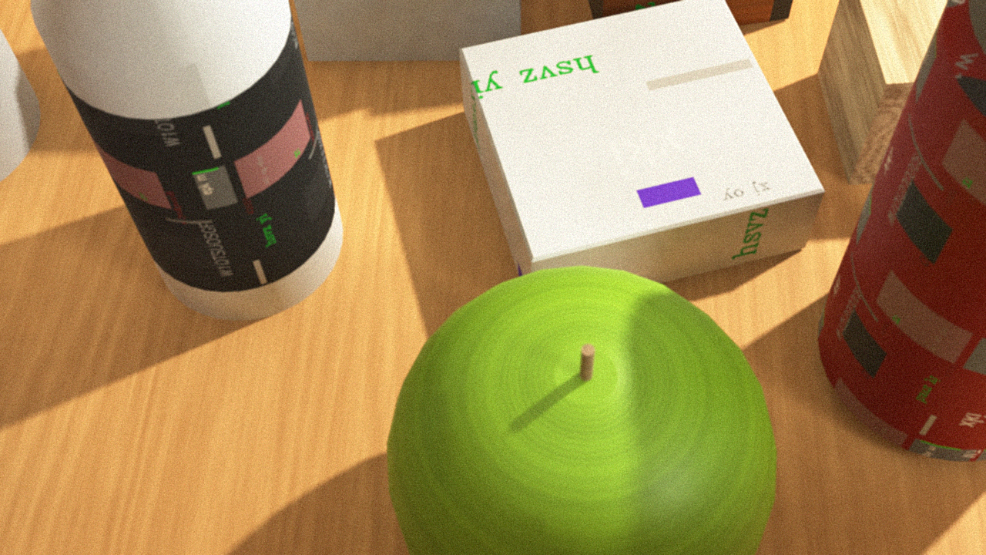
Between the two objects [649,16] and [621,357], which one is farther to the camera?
[649,16]

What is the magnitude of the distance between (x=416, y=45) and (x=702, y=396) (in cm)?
18.1

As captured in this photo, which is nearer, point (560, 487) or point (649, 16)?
point (560, 487)

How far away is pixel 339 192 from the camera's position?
1.133 ft

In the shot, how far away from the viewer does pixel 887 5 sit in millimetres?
319

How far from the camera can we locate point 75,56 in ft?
0.785

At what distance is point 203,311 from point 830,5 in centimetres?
22.2

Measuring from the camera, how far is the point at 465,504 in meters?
0.222

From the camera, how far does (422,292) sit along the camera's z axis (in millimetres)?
326

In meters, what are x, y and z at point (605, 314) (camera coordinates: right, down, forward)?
(0.023, 0.007, 0.232)

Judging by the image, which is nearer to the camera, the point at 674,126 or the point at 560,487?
the point at 560,487

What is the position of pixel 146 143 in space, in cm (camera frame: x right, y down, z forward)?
(-7.7, -3.0, 25.8)

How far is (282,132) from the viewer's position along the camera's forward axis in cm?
27.3

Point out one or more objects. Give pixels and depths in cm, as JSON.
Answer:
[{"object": "box", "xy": [638, 145], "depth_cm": 31.6}]

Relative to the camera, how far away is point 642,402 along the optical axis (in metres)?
0.221

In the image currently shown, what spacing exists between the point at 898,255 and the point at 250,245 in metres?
0.155

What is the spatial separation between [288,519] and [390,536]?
0.026m

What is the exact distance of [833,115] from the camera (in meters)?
0.351
